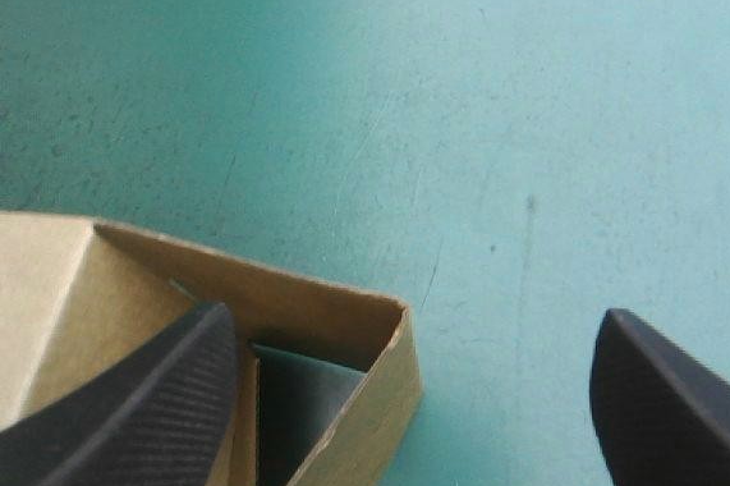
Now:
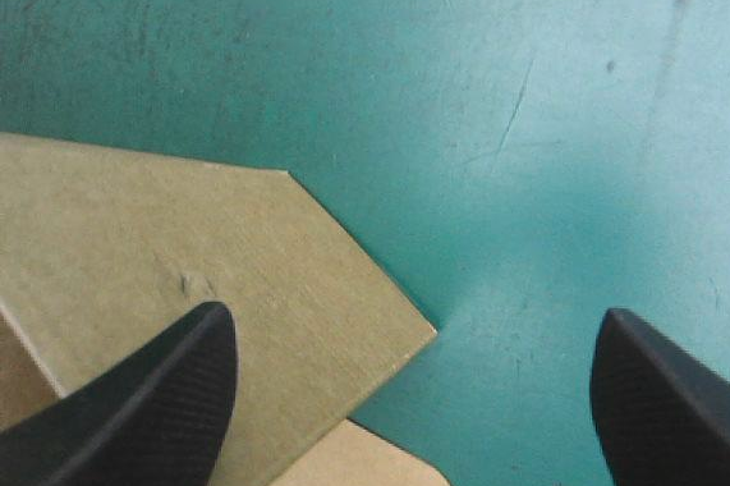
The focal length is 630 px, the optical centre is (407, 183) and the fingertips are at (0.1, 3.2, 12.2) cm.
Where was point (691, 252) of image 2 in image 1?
[561, 381]
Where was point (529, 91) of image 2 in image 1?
[440, 266]
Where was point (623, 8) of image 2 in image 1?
[496, 211]
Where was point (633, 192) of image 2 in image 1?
[518, 337]
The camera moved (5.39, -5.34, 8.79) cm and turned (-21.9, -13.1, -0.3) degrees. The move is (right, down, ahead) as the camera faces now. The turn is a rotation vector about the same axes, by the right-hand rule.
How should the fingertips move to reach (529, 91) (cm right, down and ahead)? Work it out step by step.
Same point in image 1: (440, 266)
Lens distortion: small
With the camera's turn undone = (440, 266) rotated by (21.9, 13.1, 0.3) degrees = (593, 19)
Disparity in y = 19 − 91 = -72 px
Pixels from centre = 19 − 183 = -164 px
Depth = (focal length × move down − pixels from centre × move ahead) / disparity = (630 × (-5.34) − (-164) × 8.79) / (-72) = (-3364.2 − (-1441.56)) / (-72) = -1922.64 / (-72) = 26.7 cm
Right of the camera = (x − centre x) × depth / focal length = (529 − 407) × 26.7 / 630 = 5.2 cm
Down from the camera = (y − centre y) × depth / focal length = (91 − 183) × 26.7 / 630 = -3.9 cm
From the fingertips = (right, down, depth) − fingertips = (5.2, -3.9, 26.7) − (0.1, 3.2, 12.2) = (5.1, -7.1, 14.5) cm
Would the fingertips close on that exact spot? no
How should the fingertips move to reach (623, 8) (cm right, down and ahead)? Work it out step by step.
Same point in image 1: (496, 211)
Lens distortion: small
With the camera's turn undone = (496, 211) rotated by (21.9, 13.1, 0.3) degrees = (663, -45)
Disparity in y = -45 − 8 = -53 px
Pixels from centre = -45 − 183 = -228 px
Depth = (focal length × move down − pixels from centre × move ahead) / disparity = (630 × (-5.34) − (-228) × 8.79) / (-53) = (-3364.2 − (-2004.12)) / (-53) = -1360.08 / (-53) = 25.7 cm
Right of the camera = (x − centre x) × depth / focal length = (623 − 407) × 25.7 / 630 = 8.8 cm
Down from the camera = (y − centre y) × depth / focal length = (8 − 183) × 25.7 / 630 = -7.1 cm
From the fingertips = (right, down, depth) − fingertips = (8.8, -7.1, 25.7) − (0.1, 3.2, 12.2) = (8.7, -10.3, 13.5) cm
Would the fingertips close on that exact spot? no
